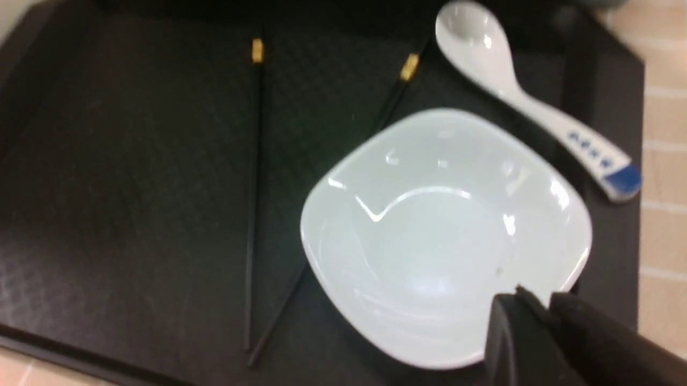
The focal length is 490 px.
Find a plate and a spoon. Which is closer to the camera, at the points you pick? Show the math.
Plate: at (444, 219), depth ≈ 26.3 cm
Spoon: at (470, 35), depth ≈ 31.0 cm
Compare the depths: 26.3 < 31.0
Answer: plate
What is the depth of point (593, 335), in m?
0.092
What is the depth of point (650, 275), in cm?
24.9
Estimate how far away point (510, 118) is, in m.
0.296
